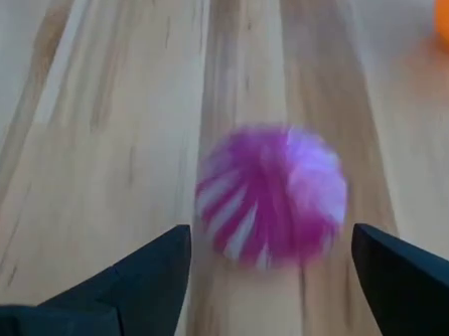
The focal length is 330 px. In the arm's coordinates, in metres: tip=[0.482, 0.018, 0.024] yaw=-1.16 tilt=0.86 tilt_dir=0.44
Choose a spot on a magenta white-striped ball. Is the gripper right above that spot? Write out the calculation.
Magenta white-striped ball: pixel (271, 196)
Going straight down, the gripper lands at: (277, 242)
Gap right in the image ≈ -0.003 m
Gap up in the image ≈ 0.014 m
Image right, in the arm's axes = (cos(yaw), sin(yaw)) = (cos(-1.16), sin(-1.16)) = (0.399, -0.917)
Image up, in the arm's axes = (-sin(yaw), cos(yaw)) = (0.917, 0.399)
Move = gap right * image right + gap up * image up = -0.003 * (0.399, -0.917) + 0.014 * (0.917, 0.399) = (0.012, 0.008) m
New position = tip + move = (0.482, 0.018) + (0.012, 0.008) = (0.494, 0.026) m
Distance to move = sqrt(0.012^2 + 0.008^2) = 0.014 m
Lined up (within 0.02 m)? 0.014 < 0.02, so yes
